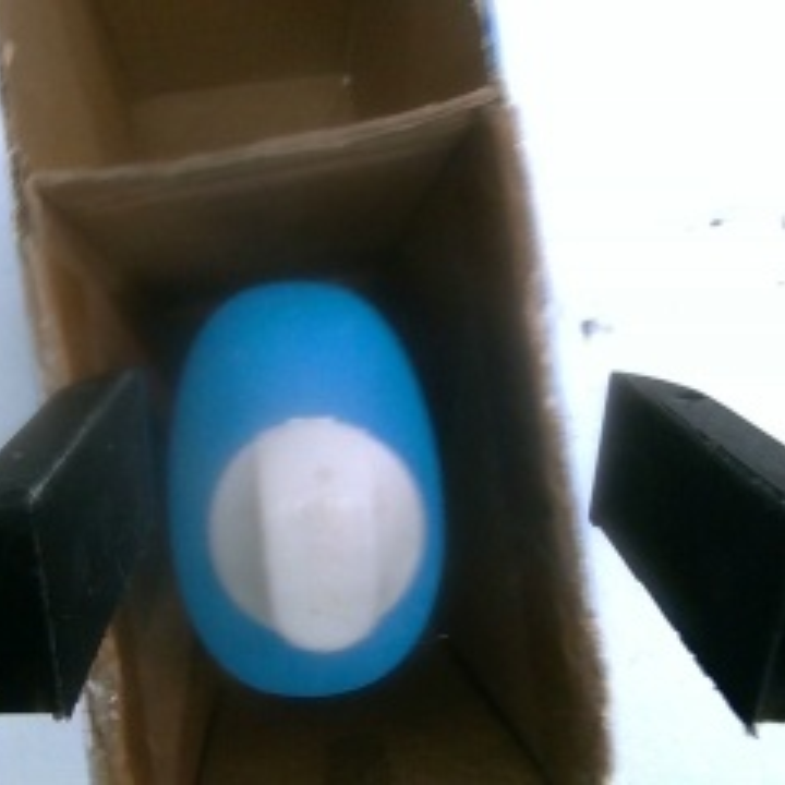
If this photo were turned upside down, which would then appear higher in it: the blue bottle at column 305, row 394 or the white cap at column 315, row 531?
A) the blue bottle
B) the white cap

B

Suppose the wrist-camera picture is spun 180 degrees. Of the blue bottle at column 305, row 394 or the white cap at column 315, row 531, which ends up closer to the image's bottom?
A) the blue bottle
B) the white cap

A

